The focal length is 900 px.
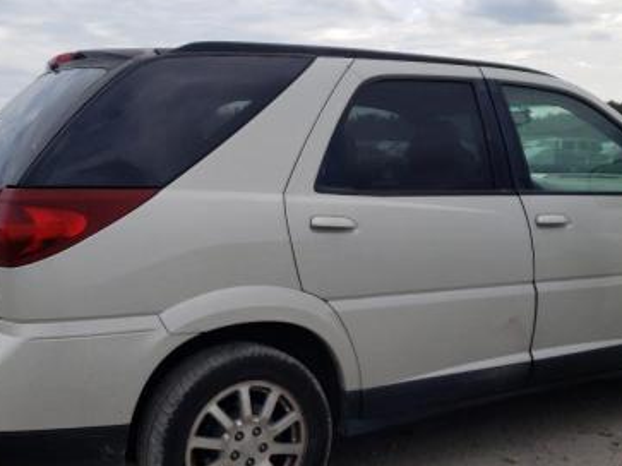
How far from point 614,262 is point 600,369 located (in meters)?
0.52

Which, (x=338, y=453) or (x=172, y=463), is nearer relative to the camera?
(x=172, y=463)

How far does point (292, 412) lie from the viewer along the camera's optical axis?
3.39 m

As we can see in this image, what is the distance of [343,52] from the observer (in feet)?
12.3

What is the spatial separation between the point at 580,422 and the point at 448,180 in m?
1.73

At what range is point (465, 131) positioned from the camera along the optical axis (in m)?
3.95

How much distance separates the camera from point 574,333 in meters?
4.17

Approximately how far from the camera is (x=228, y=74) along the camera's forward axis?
3.48m

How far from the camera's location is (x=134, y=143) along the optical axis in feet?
10.5

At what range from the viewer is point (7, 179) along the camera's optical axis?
3.14 meters

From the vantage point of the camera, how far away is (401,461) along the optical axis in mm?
4187

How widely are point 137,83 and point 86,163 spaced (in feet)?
1.24

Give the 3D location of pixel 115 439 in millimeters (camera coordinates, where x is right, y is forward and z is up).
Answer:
(-675, 3118, -714)

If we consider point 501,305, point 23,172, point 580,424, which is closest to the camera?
point 23,172

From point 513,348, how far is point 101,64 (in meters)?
2.09

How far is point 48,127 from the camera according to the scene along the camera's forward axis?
3.19 meters

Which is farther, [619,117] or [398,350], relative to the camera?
[619,117]

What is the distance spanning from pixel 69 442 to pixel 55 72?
1.51 m

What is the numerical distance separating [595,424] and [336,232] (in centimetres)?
212

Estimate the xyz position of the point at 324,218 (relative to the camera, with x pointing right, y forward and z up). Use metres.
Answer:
(0.05, 3.42, 0.05)

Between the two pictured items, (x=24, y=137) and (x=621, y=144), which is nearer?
(x=24, y=137)

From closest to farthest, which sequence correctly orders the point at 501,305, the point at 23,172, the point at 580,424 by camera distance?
the point at 23,172
the point at 501,305
the point at 580,424

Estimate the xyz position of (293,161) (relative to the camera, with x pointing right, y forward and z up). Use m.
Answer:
(-0.06, 3.44, 0.27)
